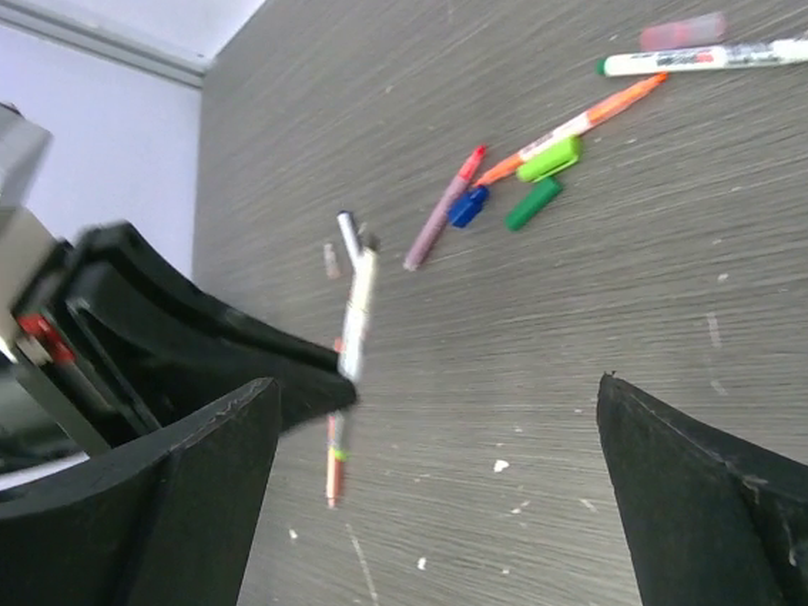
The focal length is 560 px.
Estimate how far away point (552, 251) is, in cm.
33.2
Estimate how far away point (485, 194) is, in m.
0.370
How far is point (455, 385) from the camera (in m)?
0.384
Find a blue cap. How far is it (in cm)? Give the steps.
Pixel: (469, 206)
Edge pixels: (451, 223), (487, 188)
Apparent size = sqrt((487 - 451)^2 + (223 - 188)^2) = 50 px
Physical size ≈ 3.4 cm
Distance from the camera = focal length * physical size / apparent size = 560 * 3.4 / 50 = 38.1 cm
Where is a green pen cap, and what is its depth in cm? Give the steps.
Pixel: (549, 188)
Edge pixels: (506, 226), (557, 179)
Apparent size = sqrt((557 - 506)^2 + (226 - 179)^2) = 69 px
Physical size ≈ 4.2 cm
Distance from the camera = focal length * physical size / apparent size = 560 * 4.2 / 69 = 34.1 cm
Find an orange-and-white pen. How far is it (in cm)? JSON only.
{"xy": [612, 106], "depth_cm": 30.2}
